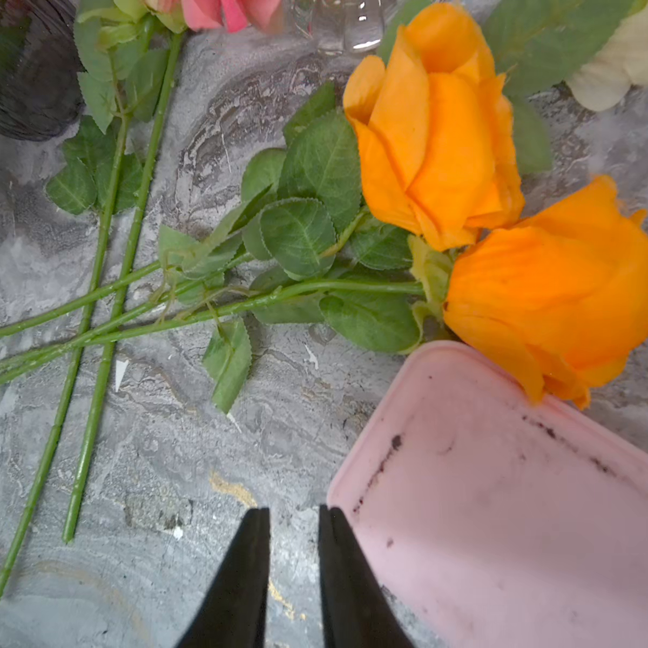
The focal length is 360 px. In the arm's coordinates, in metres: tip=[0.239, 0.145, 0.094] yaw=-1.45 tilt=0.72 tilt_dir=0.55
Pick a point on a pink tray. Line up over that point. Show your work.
Pink tray: pixel (585, 533)
Going straight down, the gripper lands at: (299, 525)
Error right in the picture: about 0.080 m
Error up in the picture: about -0.010 m
Picture right, in the arm's axes = (cos(yaw), sin(yaw)) = (cos(-1.45), sin(-1.45)) = (0.121, -0.993)
Picture up, in the arm's axes = (-sin(yaw), cos(yaw)) = (0.993, 0.121)
Move = error right * picture right + error up * picture up = 0.080 * (0.121, -0.993) + (-0.010) * (0.993, 0.121) = (0.000, -0.081) m
Goal = tip + move = (0.239, 0.145) + (0.000, -0.081) = (0.239, 0.064) m
Distance to move = sqrt(0.000^2 + (-0.081)^2) = 0.081 m
Lined up already (within 0.02 m)? 0.081 >= 0.02, so no
